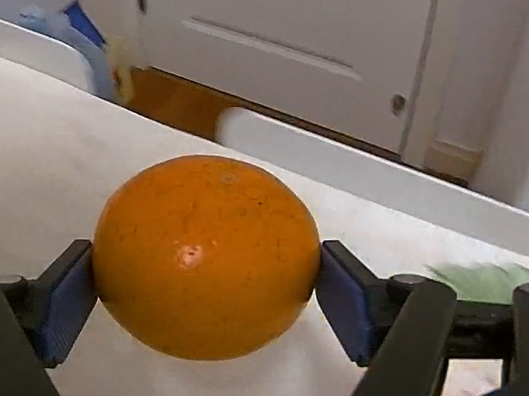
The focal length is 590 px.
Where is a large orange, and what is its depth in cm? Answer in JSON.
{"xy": [205, 255], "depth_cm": 11.6}
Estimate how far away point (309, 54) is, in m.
1.399
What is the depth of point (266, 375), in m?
0.243
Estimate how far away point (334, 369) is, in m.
0.244
